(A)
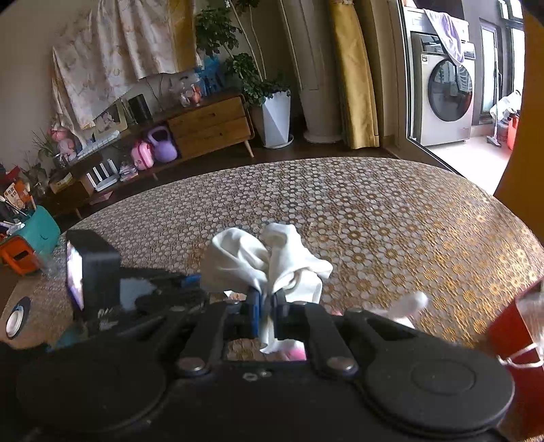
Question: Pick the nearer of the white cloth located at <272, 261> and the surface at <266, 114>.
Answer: white cloth located at <272, 261>

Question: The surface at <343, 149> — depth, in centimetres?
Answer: 150.3

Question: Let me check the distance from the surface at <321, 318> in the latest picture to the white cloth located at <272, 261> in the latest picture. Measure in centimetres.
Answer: 6.1

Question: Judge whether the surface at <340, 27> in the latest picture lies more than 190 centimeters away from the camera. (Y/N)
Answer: N

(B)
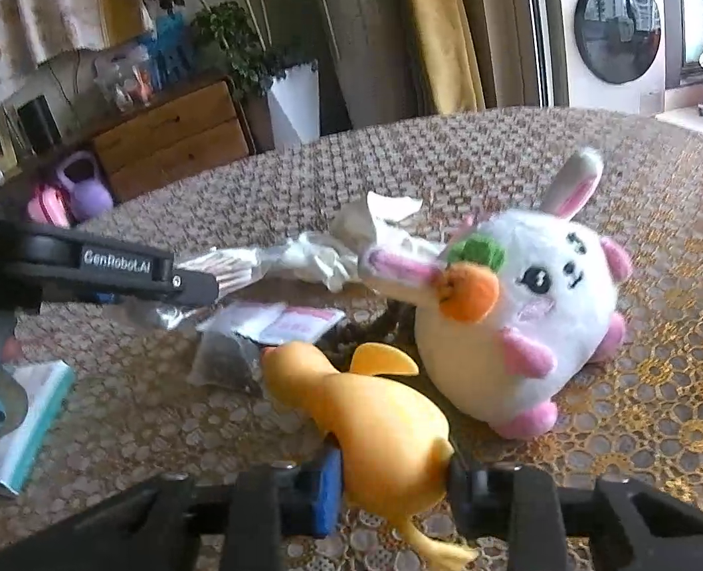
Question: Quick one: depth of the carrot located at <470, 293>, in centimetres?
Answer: 17.8

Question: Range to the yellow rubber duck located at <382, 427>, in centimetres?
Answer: 13.0

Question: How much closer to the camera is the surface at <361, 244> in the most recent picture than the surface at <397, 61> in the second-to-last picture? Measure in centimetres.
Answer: 66.8

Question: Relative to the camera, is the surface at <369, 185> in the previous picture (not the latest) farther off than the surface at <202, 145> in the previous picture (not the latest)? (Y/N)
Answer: N

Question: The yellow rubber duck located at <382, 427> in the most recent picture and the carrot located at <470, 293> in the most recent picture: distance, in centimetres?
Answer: 7.0

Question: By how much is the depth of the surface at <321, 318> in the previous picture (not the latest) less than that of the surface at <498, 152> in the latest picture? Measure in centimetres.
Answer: 37.8

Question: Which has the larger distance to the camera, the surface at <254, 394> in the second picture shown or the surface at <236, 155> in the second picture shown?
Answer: surface at <236, 155> in the second picture shown

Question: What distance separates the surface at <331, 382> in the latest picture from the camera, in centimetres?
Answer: 15.1

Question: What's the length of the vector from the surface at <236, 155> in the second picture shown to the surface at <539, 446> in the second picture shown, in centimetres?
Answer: 160.6

